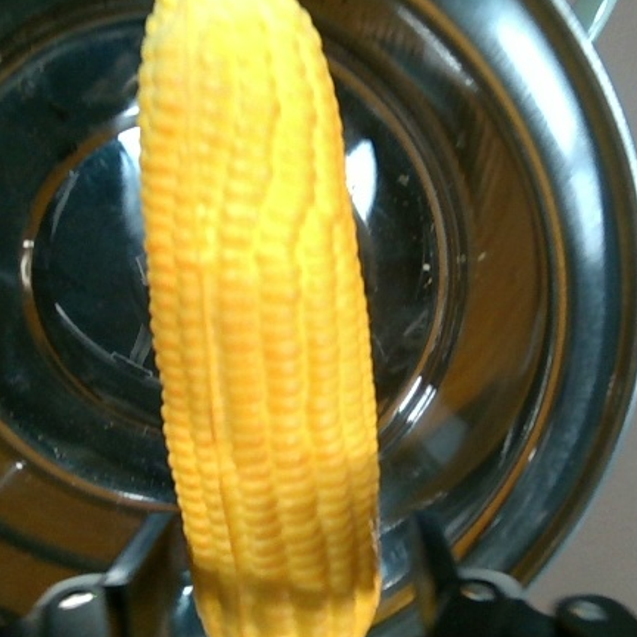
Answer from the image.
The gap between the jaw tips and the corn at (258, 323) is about 7.6 centimetres.
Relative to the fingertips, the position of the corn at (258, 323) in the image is higher.
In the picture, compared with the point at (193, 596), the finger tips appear higher.
